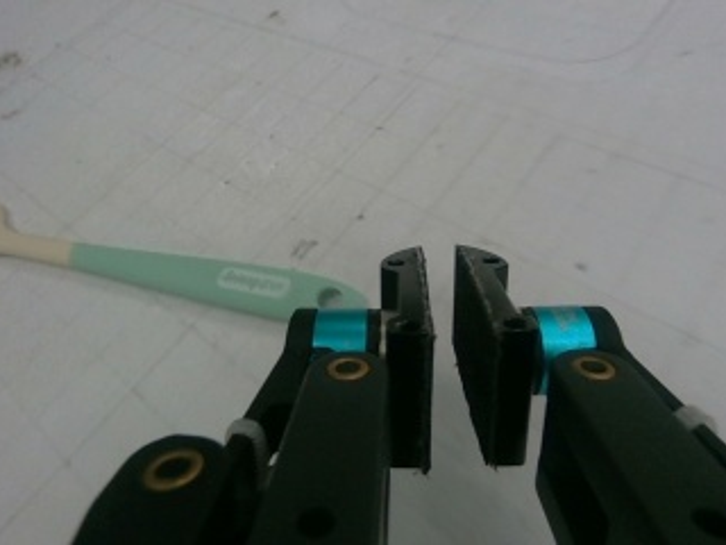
The true width of the handle seen at column 262, row 289 is 14 millimetres.
The image puts the handle seen at column 262, row 289 at a depth of 146 millimetres.
